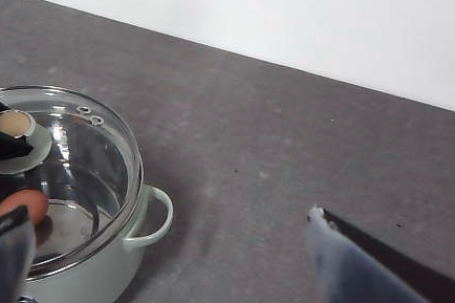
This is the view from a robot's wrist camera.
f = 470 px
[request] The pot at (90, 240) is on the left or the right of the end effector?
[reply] The answer is left.
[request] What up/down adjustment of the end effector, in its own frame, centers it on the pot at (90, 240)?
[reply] It's 7.2in down.
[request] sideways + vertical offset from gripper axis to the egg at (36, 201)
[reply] The gripper should go 5.9in left and 7.8in down.
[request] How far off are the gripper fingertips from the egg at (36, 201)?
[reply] Something like 16.8in.
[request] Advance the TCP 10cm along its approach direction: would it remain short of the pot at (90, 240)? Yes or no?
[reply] Yes.
